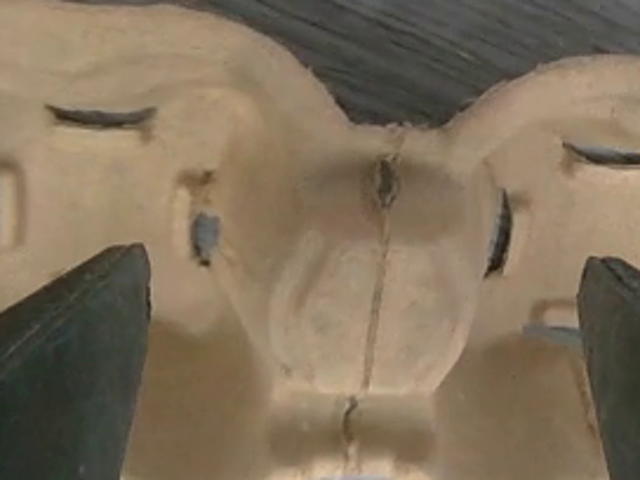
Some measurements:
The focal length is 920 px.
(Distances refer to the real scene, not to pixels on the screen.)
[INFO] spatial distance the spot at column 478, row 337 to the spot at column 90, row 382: 11.1 centimeters.
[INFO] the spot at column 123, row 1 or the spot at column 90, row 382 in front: The spot at column 90, row 382.
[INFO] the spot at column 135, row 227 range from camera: 20.0 centimeters.
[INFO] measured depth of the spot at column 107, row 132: 19.0 centimeters.
